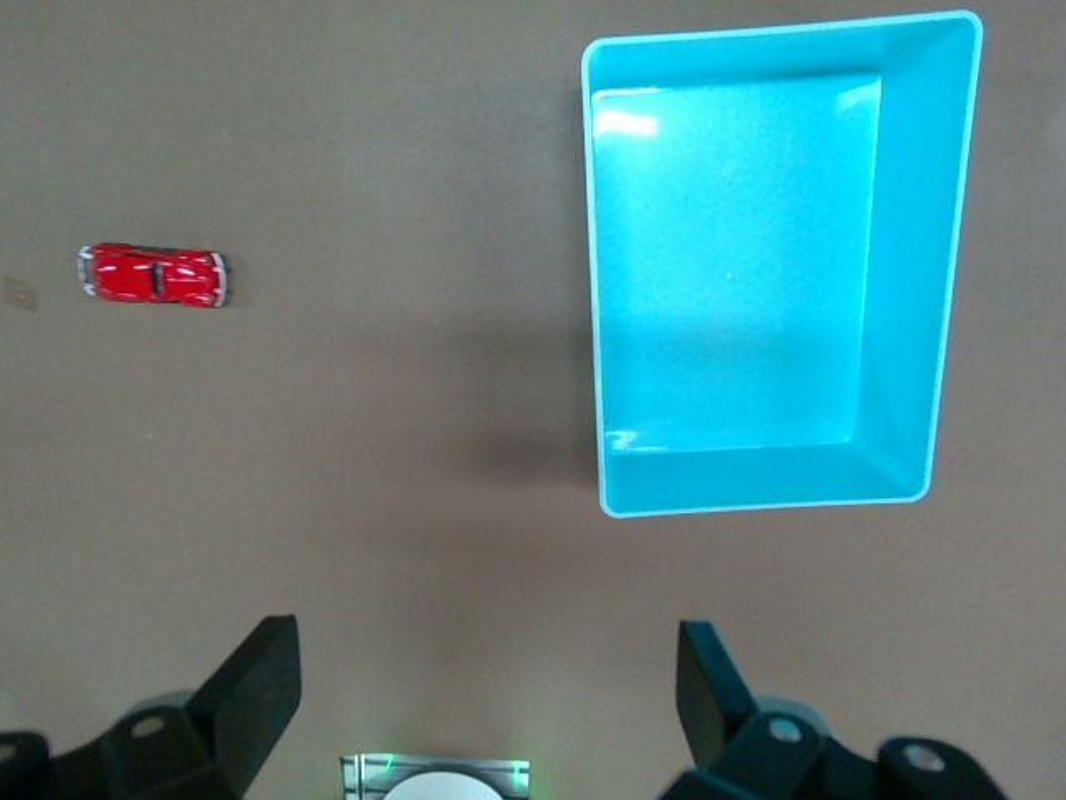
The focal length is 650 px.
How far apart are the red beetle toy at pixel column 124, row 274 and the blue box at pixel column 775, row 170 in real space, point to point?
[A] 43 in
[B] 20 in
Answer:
B
